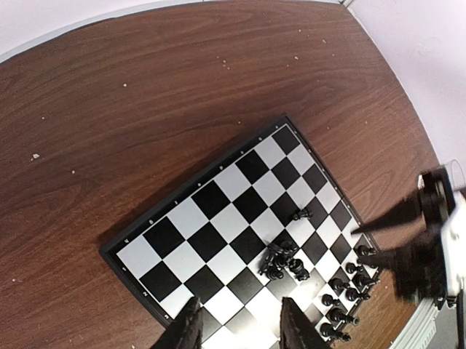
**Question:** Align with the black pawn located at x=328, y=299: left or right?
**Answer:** My answer: right.

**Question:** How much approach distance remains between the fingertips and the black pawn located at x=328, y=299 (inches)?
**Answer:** Approximately 5 inches.

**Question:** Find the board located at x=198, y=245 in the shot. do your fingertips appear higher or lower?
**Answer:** The fingertips are lower in the shot.

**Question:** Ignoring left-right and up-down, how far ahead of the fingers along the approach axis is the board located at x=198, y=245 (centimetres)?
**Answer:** 13 centimetres along the approach axis.

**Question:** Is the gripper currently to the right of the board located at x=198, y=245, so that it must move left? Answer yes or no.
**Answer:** yes

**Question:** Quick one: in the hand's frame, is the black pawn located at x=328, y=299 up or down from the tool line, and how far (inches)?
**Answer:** It's 6 inches down in the gripper's frame.

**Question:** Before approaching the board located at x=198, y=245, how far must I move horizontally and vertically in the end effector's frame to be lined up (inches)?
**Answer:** Move 2 inches left and 3 inches down.

